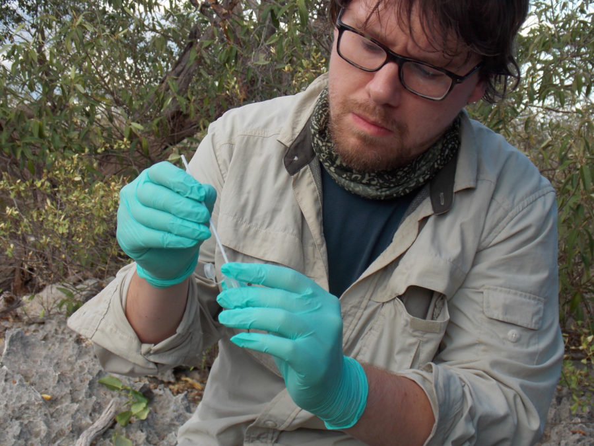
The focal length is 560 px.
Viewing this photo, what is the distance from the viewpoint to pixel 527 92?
2824mm

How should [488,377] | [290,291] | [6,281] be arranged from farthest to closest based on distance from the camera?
[6,281] > [488,377] > [290,291]

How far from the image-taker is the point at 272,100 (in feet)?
6.02

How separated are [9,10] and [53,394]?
9.70ft

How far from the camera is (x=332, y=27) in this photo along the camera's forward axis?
2.83 metres

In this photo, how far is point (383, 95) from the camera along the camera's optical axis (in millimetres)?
1447

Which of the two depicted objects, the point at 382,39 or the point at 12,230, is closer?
the point at 382,39

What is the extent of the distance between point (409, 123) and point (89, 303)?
3.31ft

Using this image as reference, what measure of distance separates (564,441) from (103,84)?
2.92m

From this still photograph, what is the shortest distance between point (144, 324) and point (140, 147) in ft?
6.44

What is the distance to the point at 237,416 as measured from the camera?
1.64 meters

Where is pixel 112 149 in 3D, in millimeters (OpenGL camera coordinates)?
(-1017, 404, -3068)

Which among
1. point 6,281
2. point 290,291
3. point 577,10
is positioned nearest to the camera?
point 290,291

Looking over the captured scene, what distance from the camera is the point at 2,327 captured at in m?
2.88

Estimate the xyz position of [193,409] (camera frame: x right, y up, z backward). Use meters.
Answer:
(-0.47, -0.85, -2.53)

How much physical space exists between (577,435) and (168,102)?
8.24ft

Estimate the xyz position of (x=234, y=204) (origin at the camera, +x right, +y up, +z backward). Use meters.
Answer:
(-0.18, 0.05, -1.58)

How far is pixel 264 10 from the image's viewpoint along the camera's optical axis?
2691 mm

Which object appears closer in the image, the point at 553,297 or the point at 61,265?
the point at 553,297

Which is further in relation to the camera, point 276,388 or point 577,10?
point 577,10

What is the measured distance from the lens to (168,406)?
96.3 inches

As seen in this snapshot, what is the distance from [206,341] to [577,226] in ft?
5.34

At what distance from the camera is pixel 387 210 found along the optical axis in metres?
1.64
